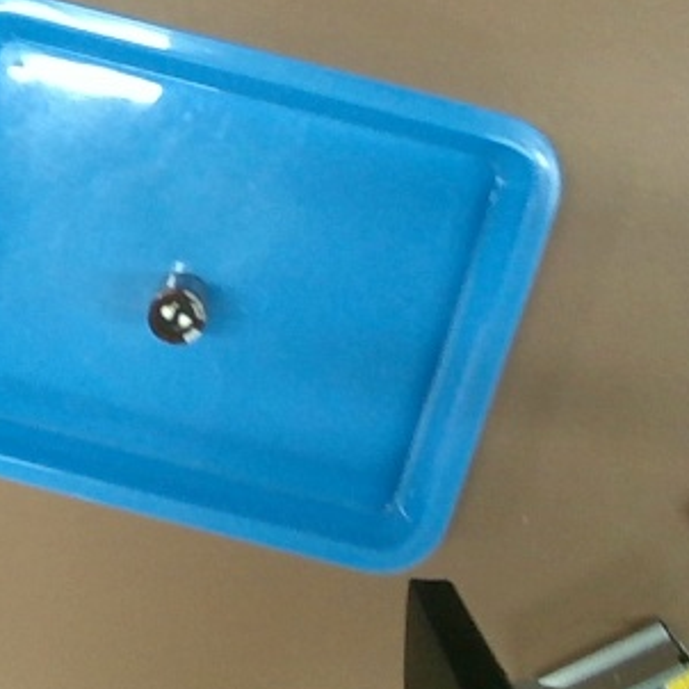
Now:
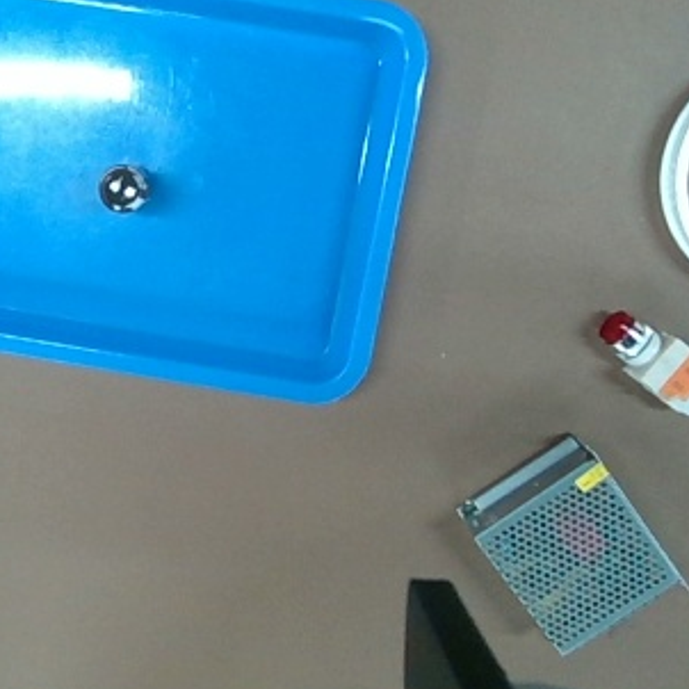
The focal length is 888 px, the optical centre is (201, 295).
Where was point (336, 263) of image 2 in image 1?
[416, 408]
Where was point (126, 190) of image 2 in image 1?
[180, 319]
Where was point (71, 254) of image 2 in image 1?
[105, 369]
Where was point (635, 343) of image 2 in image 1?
out of view
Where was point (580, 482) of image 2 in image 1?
[670, 686]
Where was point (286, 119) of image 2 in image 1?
[376, 237]
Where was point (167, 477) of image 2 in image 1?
[193, 625]
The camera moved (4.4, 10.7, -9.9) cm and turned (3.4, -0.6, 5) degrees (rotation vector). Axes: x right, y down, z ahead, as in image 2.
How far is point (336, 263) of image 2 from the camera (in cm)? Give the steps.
In image 1: (416, 408)
Lens distortion: small
Without the rotation = (416, 408) rotated by (-3.4, 0.6, -5) degrees = (439, 442)
Disparity in y = 442 - 263 = 179 px
Pixels from centre = 442 - 295 = 147 px
Depth = (focal length * move down - pixels from centre * move ahead) / disparity = (888 * 10.7 - 147 * (-9.9)) / 179 = (9501.6 - (-1455.3)) / 179 = 10956.9 / 179 = 61.2 cm
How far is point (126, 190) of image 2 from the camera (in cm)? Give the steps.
In image 1: (180, 319)
Lens distortion: small
Without the rotation = (180, 319) rotated by (-3.4, 0.6, -5) degrees = (194, 373)
Disparity in y = 373 - 190 = 183 px
Pixels from centre = 373 - 295 = 78 px
Depth = (focal length * move down - pixels from centre * move ahead) / disparity = (888 * 10.7 - 78 * (-9.9)) / 183 = (9501.6 - (-772.2)) / 183 = 10273.8 / 183 = 56.1 cm
